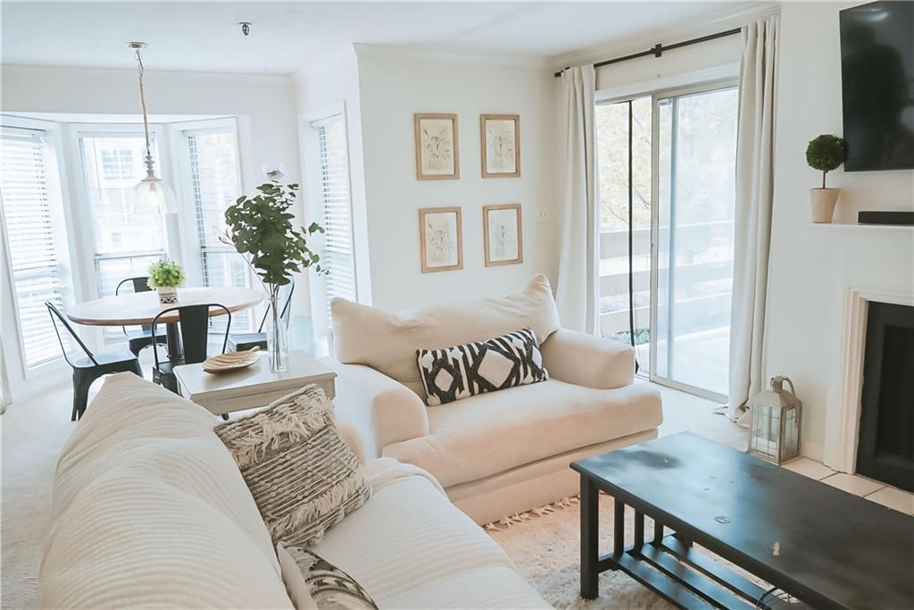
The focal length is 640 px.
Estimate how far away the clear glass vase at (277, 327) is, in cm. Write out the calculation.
Edges: (272, 296), (280, 371)
Real size ≈ 33.9 cm
Size in pixels = √((280 − 272)² + (371 − 296)²) = 75 px
Depth = focal length × real size / size in pixels = 640 × 33.9 / 75 = 289.3 cm
